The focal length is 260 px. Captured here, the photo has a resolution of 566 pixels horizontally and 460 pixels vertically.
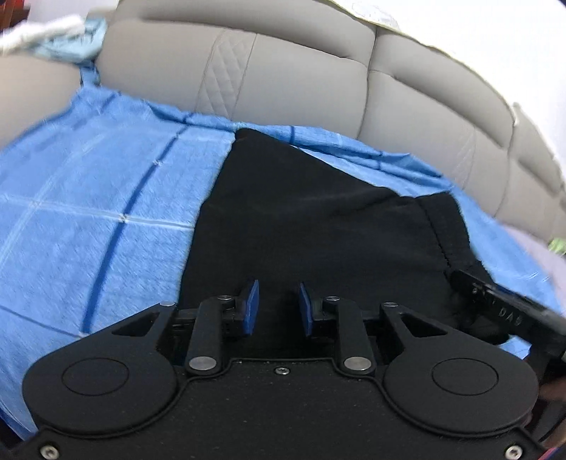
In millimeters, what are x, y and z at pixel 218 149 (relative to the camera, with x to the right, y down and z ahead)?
(-90, -103, 352)

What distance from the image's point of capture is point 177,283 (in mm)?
164

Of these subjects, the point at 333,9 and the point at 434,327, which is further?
the point at 333,9

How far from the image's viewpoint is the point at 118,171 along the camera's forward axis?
243 mm

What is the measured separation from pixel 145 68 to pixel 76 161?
1.125 feet

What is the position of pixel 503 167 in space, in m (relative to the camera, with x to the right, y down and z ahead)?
(0.801, -0.204, 0.694)

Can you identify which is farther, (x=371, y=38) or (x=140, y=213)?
(x=371, y=38)

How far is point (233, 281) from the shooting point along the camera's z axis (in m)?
0.16

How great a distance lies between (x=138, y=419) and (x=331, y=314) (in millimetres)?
84

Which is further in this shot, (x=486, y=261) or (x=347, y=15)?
(x=347, y=15)

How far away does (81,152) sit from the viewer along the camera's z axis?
0.25 m

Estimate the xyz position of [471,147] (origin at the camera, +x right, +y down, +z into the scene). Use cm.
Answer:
(56.4, -22.8, 62.1)

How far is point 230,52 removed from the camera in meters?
0.46

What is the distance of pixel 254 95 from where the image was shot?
497mm

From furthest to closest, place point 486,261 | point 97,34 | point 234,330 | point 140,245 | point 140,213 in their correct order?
1. point 97,34
2. point 486,261
3. point 140,213
4. point 140,245
5. point 234,330

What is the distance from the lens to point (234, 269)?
0.17m

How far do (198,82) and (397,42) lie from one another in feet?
1.71

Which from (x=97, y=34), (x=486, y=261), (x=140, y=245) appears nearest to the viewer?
(x=140, y=245)

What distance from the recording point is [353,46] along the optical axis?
1.742ft

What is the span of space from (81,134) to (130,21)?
39.2cm

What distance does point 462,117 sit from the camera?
614mm

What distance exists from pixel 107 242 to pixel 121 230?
18 mm

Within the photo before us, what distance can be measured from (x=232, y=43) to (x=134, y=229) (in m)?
0.47
